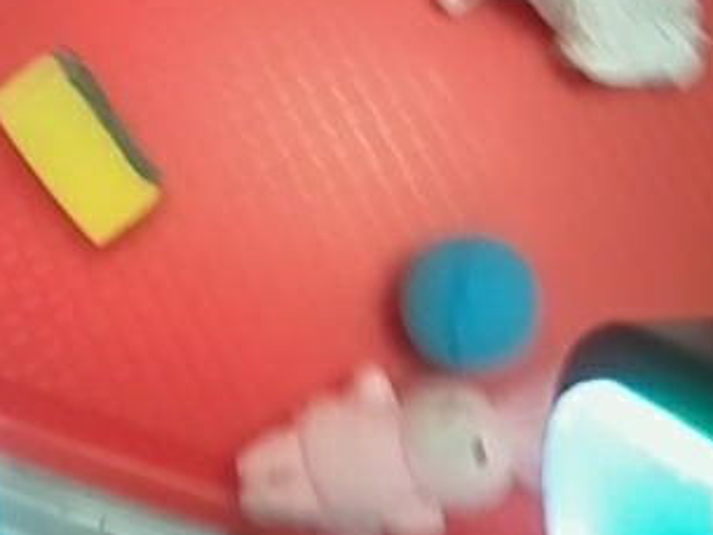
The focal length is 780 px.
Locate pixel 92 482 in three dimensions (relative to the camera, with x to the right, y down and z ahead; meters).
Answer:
(-0.079, 0.065, 0.234)

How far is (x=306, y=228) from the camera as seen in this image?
25.2cm

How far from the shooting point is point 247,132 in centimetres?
25.0

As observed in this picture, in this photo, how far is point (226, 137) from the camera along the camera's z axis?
24.9 centimetres

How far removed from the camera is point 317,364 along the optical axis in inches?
9.90

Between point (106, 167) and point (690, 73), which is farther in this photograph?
point (690, 73)

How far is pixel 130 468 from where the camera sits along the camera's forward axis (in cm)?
23.4

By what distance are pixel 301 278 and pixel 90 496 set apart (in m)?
0.094

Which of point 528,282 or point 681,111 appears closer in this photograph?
point 528,282

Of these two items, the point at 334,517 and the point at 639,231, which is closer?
the point at 334,517

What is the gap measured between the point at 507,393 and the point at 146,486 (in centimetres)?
11.5

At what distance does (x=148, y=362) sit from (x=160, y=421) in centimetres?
1.9

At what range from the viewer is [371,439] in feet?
0.746

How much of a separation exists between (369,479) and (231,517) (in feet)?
0.147

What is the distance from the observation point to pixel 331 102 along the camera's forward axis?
0.832 ft

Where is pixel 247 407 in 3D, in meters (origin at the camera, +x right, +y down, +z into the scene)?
(-0.034, 0.044, 0.248)

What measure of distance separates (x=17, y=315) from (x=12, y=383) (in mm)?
21

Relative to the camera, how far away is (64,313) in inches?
9.48

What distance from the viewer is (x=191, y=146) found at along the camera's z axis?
24.7cm

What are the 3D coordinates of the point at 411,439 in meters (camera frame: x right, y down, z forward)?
(0.015, 0.048, 0.226)

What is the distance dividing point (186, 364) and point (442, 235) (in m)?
0.092
